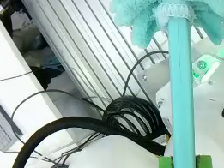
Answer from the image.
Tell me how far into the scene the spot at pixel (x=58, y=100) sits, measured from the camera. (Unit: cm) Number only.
83.0

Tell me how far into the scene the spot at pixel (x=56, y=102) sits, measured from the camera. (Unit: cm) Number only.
82.9

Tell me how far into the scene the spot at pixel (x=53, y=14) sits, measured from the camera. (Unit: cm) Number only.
77.2

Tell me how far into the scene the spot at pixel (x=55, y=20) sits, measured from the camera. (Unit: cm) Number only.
78.0

